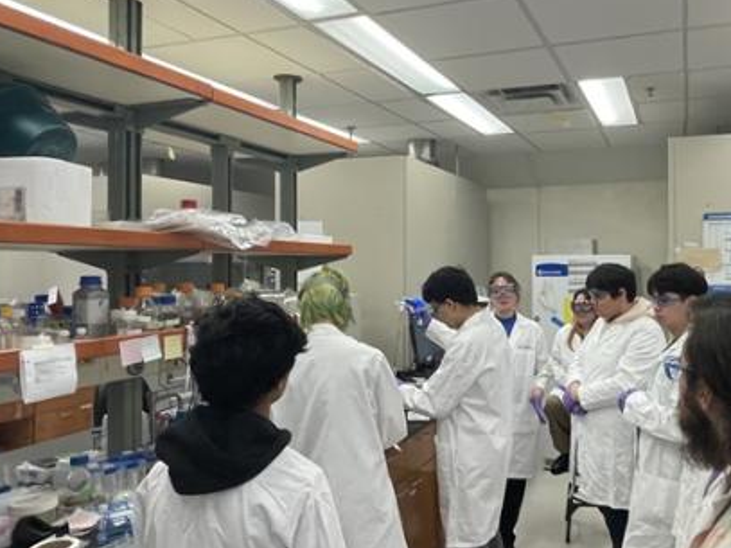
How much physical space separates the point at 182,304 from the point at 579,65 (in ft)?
8.68

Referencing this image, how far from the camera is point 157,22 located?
132 inches

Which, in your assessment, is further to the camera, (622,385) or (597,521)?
(597,521)

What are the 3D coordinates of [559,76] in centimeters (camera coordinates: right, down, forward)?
(122, -123, 390)

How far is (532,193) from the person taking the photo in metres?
6.61

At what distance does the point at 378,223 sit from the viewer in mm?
4719

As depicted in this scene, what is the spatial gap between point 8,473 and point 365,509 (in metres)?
1.12

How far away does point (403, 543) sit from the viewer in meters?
2.20

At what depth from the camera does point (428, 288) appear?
286cm

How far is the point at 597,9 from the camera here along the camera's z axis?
113 inches

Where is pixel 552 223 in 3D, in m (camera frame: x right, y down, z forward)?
(1.96, -0.52, 6.52)

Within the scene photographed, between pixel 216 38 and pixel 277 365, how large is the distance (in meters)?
2.63

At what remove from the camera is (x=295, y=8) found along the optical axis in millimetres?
3096

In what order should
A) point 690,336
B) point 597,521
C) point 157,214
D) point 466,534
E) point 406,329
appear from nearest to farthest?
point 690,336 < point 157,214 < point 466,534 < point 597,521 < point 406,329

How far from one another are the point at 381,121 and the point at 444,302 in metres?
2.78

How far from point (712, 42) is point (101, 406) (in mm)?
3372

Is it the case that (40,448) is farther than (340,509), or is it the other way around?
(40,448)

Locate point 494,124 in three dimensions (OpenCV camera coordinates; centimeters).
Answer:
(109, -123, 528)

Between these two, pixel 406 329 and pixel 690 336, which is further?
pixel 406 329

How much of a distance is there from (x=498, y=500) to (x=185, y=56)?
293 centimetres

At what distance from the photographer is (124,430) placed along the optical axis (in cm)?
247

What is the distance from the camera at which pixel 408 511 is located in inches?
114

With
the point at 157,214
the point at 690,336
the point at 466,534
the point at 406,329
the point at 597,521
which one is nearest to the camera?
the point at 690,336
